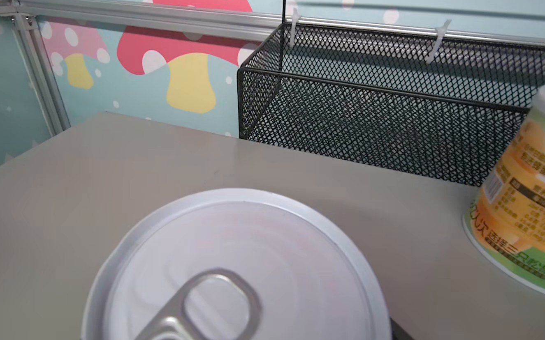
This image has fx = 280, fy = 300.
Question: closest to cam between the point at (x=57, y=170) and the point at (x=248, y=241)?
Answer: The point at (x=248, y=241)

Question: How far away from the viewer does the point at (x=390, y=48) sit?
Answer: 34.7 cm

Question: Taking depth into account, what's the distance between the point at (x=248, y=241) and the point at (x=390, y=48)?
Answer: 33.8 cm

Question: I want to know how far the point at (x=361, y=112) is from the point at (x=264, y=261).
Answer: 19.2 cm

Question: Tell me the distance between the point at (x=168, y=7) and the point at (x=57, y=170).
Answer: 30.8 cm

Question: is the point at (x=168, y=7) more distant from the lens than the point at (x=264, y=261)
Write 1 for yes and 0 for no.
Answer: 1

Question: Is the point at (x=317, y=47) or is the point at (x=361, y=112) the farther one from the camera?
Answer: The point at (x=317, y=47)

